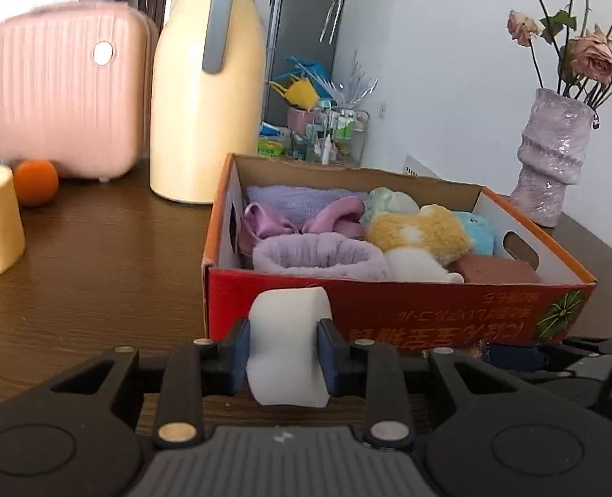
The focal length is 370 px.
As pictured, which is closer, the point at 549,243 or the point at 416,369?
the point at 416,369

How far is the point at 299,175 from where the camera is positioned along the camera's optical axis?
1.324 ft

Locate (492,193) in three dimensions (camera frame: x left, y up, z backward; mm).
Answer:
(-240, 69, -421)

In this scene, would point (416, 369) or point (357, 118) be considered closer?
point (416, 369)

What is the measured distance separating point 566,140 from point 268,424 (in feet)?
2.060

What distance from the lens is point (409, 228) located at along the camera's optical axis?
0.303m

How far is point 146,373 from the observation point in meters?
0.087

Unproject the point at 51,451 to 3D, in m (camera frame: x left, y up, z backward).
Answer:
(0.043, -0.035, -0.044)

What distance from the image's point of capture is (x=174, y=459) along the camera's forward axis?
0.049m

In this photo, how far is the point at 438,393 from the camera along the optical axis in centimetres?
8.2

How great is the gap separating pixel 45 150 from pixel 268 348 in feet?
1.464

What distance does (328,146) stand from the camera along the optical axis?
2048mm

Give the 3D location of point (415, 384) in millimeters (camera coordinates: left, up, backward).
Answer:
(-31, -38, -93)

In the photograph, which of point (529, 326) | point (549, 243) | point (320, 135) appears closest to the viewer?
point (529, 326)

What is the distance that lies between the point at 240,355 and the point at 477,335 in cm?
21.0

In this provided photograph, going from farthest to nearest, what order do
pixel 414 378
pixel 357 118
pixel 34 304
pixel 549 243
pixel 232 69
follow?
pixel 357 118
pixel 232 69
pixel 549 243
pixel 34 304
pixel 414 378

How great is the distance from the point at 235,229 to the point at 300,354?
0.195 m

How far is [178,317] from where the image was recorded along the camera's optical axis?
255mm

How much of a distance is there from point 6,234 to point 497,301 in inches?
16.01

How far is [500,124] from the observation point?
981 millimetres

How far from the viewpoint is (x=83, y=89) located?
1.169 feet

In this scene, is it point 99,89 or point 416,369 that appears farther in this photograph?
point 99,89

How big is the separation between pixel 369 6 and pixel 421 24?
797 mm
